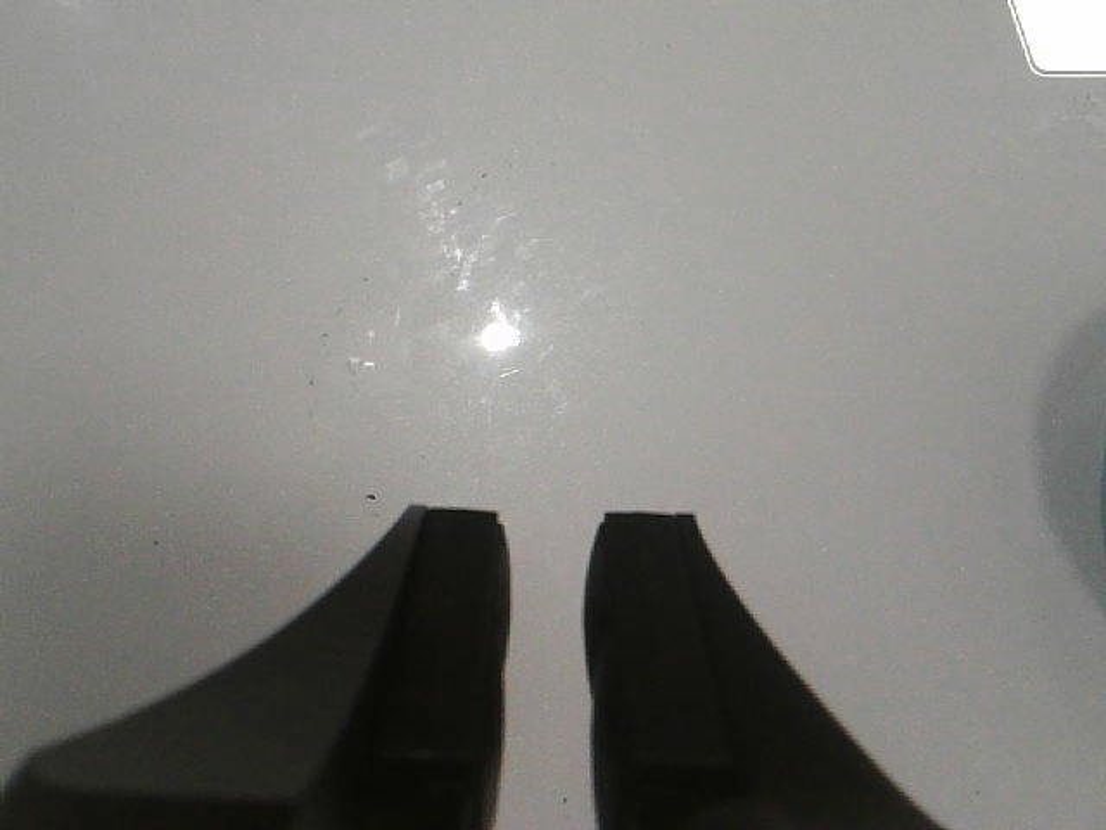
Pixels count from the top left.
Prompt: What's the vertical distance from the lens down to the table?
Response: 285 mm

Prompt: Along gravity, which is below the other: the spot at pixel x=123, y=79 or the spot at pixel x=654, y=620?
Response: the spot at pixel x=123, y=79

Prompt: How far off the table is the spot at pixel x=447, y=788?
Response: 206 mm

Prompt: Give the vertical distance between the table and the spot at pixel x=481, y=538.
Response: 182 mm

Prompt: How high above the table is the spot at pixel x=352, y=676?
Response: 207 mm

